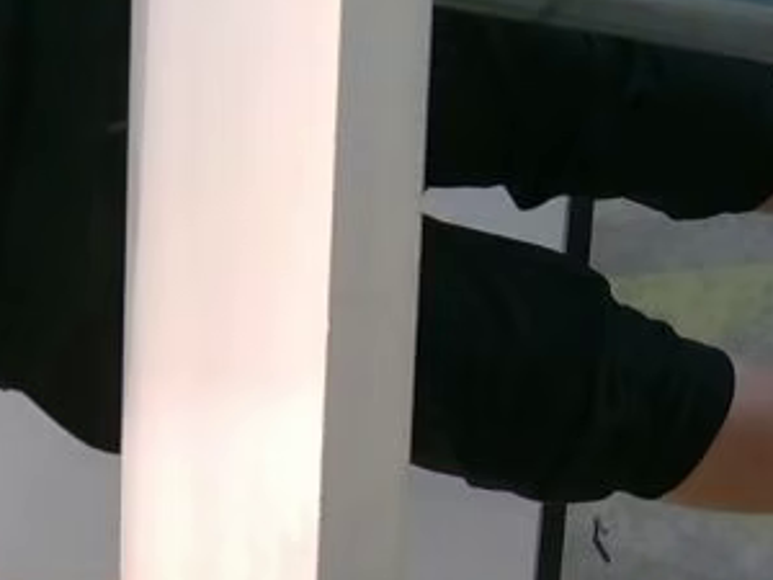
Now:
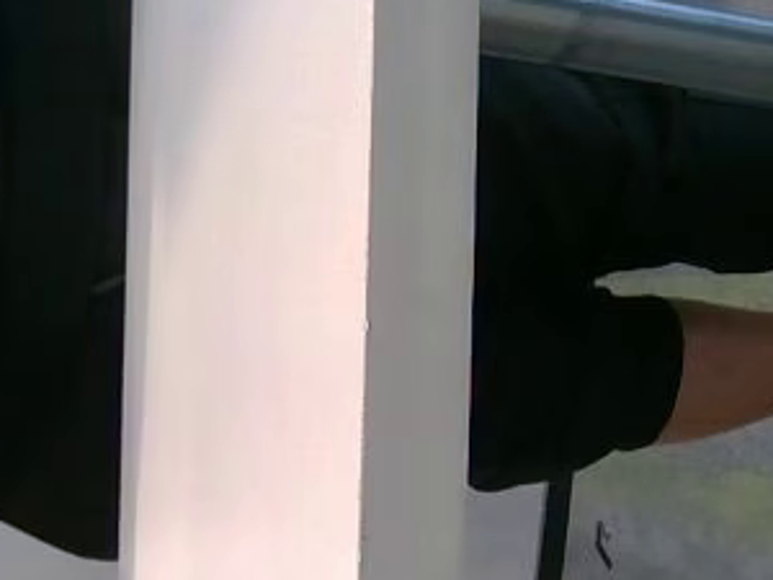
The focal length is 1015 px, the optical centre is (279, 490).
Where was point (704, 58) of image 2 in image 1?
[682, 14]
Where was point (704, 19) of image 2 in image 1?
out of view
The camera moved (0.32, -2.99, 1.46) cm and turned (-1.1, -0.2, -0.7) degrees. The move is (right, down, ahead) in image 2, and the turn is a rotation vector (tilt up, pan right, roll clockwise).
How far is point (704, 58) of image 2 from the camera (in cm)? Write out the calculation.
In image 1: (682, 14)
Lens distortion: small
Without the rotation = (682, 14) rotated by (1.1, 0.2, 0.7) degrees = (696, -6)
Parallax in y = -6 - 58 = -64 px
Pixels from centre = -6 - 490 = -496 px
Depth = (focal length * move down - pixels from centre * move ahead) / parallax = (1015 * (-2.99) - (-496) * 1.46) / (-64) = (-3034.85 - (-724.16)) / (-64) = -2310.69 / (-64) = 36.1 cm
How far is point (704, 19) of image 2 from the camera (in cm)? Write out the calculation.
In image 1: out of view, so can't triangulate
Depth ~ 35.3 cm
